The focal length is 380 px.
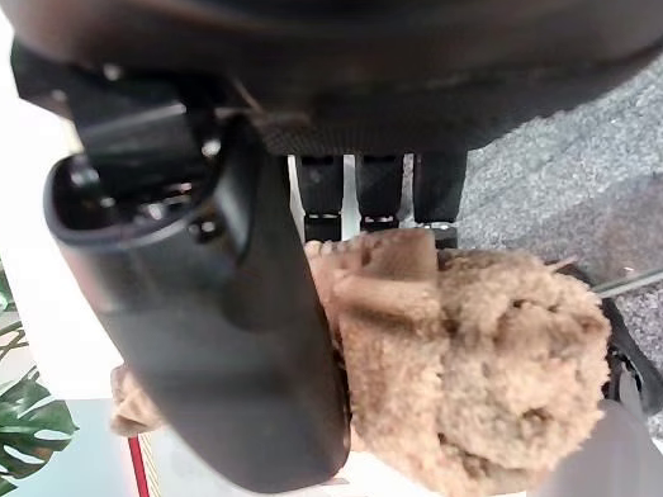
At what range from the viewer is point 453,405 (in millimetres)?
82

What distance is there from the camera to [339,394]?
92mm

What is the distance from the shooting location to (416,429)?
0.083 m

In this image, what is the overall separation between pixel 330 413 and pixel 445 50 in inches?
2.98

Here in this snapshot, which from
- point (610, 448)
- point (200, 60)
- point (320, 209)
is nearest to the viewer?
point (200, 60)

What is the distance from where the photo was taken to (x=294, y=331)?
73 millimetres

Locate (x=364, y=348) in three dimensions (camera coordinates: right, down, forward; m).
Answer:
(0.008, 0.024, 0.091)

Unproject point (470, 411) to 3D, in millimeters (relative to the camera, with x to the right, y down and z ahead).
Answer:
(30, 35, 81)

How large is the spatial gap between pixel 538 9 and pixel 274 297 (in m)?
0.055

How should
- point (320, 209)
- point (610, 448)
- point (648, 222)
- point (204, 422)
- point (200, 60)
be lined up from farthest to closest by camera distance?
point (648, 222)
point (610, 448)
point (320, 209)
point (204, 422)
point (200, 60)

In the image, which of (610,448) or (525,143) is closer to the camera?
(610,448)

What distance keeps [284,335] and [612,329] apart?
0.483m

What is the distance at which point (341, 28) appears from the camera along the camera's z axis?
4.7 centimetres

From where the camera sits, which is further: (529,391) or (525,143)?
(525,143)

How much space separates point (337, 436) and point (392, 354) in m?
0.025

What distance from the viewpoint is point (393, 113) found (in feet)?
0.204

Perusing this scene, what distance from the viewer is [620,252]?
43.3 centimetres

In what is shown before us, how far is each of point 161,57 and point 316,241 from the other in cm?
7.8

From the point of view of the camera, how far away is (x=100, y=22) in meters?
0.046

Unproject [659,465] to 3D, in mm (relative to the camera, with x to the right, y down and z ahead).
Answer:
(215, 143, 240)

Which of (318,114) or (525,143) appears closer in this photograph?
(318,114)

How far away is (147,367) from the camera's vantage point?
0.066 metres

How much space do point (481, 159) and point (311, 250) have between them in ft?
1.493
